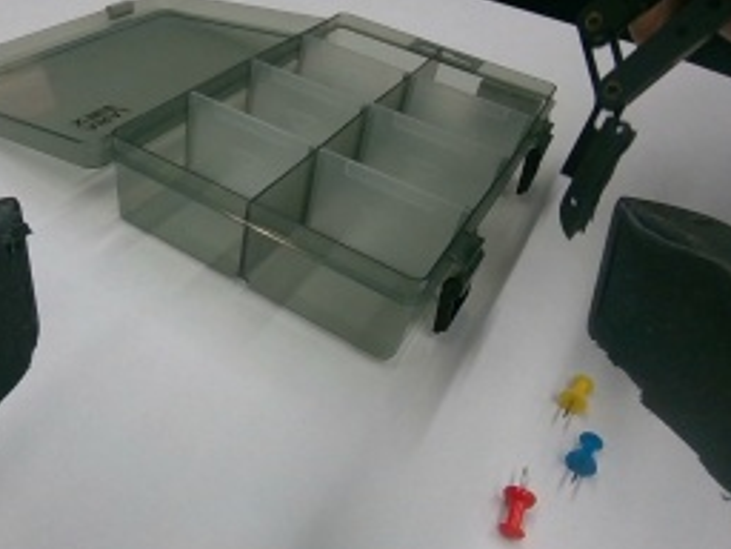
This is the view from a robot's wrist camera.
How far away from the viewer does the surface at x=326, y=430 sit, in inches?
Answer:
roughly 7.8 inches
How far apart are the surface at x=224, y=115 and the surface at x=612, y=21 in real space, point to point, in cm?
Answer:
roughly 14.6 centimeters
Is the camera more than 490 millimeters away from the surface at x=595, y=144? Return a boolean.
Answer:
false
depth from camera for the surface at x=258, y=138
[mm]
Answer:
roughly 254 millimeters
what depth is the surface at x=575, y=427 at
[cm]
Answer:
roughly 22.5 centimeters
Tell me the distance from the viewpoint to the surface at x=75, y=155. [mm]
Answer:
roughly 241 millimeters
